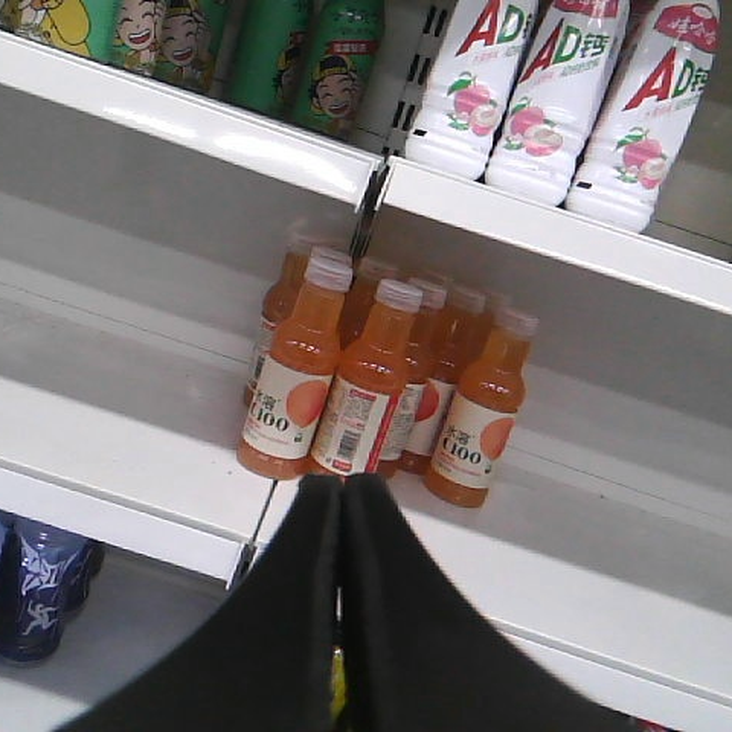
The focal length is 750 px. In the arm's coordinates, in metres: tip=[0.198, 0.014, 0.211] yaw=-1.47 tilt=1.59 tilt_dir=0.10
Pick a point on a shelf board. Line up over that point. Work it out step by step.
Shelf board: at (308, 160)
Going straight down, the gripper lands: below the image
Offset right in the image ≈ -0.019 m
Offset up in the image ≈ 0.390 m
Image right, in the arm's axes = (cos(yaw), sin(yaw)) = (cos(-1.47), sin(-1.47)) = (0.101, -0.995)
Image up, in the arm's axes = (-sin(yaw), cos(yaw)) = (0.995, 0.101)
Move = offset right * image right + offset up * image up = -0.019 * (0.101, -0.995) + 0.390 * (0.995, 0.101) = (0.386, 0.058) m
Goal = tip + move = (0.198, 0.014) + (0.386, 0.058) = (0.584, 0.072) m
Distance to move = sqrt(0.386^2 + 0.058^2) = 0.390 m
Lined up to begin with (within 0.02 m)? 0.390 >= 0.02, so no
